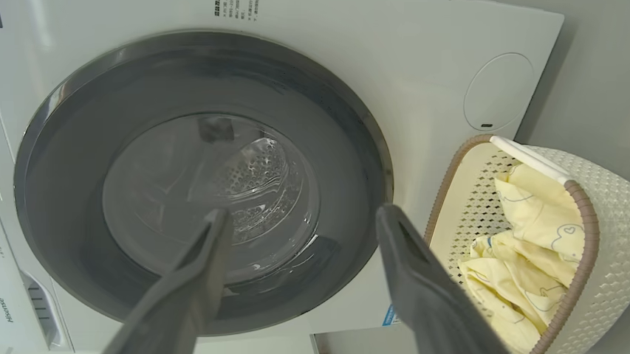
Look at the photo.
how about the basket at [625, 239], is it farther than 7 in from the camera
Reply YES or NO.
YES

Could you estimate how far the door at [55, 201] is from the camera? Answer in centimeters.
41.5 cm

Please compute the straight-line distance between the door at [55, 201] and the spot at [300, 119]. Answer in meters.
0.300 m

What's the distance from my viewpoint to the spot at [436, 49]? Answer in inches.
17.2 in

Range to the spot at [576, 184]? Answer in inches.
13.5 in

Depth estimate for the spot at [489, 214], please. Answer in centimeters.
54.5 cm

